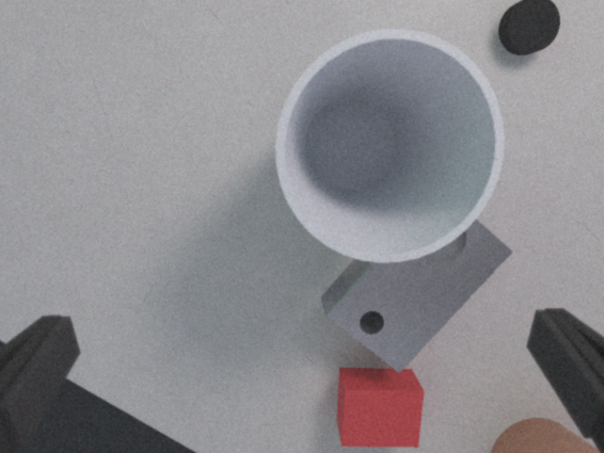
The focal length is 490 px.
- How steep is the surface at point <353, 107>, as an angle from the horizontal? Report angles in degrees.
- 0 degrees
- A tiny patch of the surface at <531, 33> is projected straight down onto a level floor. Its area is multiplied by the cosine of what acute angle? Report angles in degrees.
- 0 degrees
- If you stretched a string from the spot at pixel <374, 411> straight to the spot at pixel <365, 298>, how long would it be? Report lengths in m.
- 0.067 m
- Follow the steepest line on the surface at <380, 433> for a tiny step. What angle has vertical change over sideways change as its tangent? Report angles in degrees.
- 0 degrees
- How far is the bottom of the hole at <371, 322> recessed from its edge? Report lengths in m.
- 0.023 m
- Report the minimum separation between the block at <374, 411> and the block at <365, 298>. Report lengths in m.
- 0.012 m
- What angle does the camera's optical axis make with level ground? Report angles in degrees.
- 79 degrees
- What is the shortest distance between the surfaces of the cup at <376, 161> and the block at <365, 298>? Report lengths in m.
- 0.014 m
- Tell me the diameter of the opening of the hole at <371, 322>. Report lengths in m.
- 0.013 m
